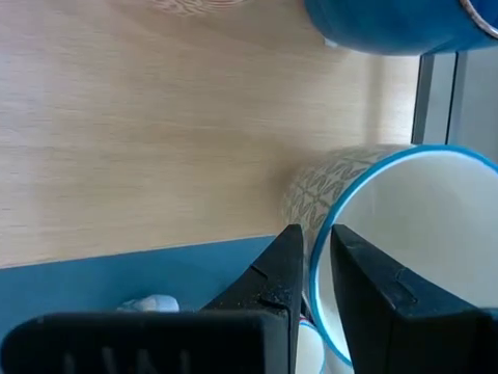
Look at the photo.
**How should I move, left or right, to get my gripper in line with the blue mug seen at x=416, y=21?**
Right, no doubt.

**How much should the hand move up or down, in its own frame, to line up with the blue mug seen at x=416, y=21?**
You'd move 70 millimeters up.

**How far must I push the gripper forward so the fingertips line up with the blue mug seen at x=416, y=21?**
Around 48 millimeters to go.

